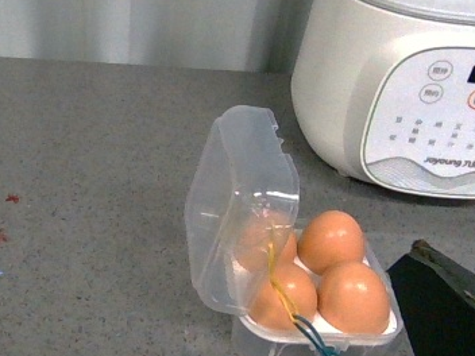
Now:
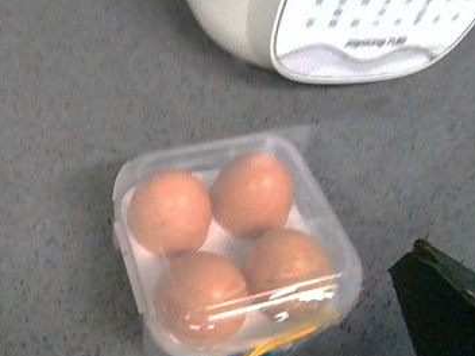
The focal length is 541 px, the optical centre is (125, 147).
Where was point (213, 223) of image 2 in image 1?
[297, 260]
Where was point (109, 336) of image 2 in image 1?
[206, 328]
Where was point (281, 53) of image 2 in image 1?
[369, 161]
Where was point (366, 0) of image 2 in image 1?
[438, 124]
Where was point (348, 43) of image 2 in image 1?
[427, 160]
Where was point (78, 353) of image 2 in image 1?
[180, 333]
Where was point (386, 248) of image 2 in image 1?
hidden
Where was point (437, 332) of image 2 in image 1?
on the gripper
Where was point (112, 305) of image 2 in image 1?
[211, 310]
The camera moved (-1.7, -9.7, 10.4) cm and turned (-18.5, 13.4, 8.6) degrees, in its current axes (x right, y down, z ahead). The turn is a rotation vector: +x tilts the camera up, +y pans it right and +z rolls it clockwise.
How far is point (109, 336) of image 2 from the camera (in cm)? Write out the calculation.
In image 1: (206, 328)
Lens distortion: small
With the camera's turn undone = (206, 328) rotated by (18.5, -13.4, -8.6) degrees = (89, 142)
Shift in y = 142 − 336 = -194 px
Pixels from centre = 142 − 147 = -5 px
Depth = (focal length × move down − pixels from centre × move ahead) ÷ shift = (541 × (-9.7) − (-5) × 10.4) ÷ (-194) = (-5247.7 − (-52)) ÷ (-194) = -5195.7 ÷ (-194) = 26.8 cm
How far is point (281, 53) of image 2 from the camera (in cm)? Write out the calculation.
In image 1: (369, 161)
Lens distortion: small
With the camera's turn undone = (369, 161) rotated by (18.5, -13.4, -8.6) degrees = (223, -40)
Shift in y = -40 − 53 = -93 px
Pixels from centre = -40 − 147 = -187 px
Depth = (focal length × move down − pixels from centre × move ahead) ÷ shift = (541 × (-9.7) − (-187) × 10.4) ÷ (-93) = (-5247.7 − (-1944.8)) ÷ (-93) = -3302.9 ÷ (-93) = 35.5 cm
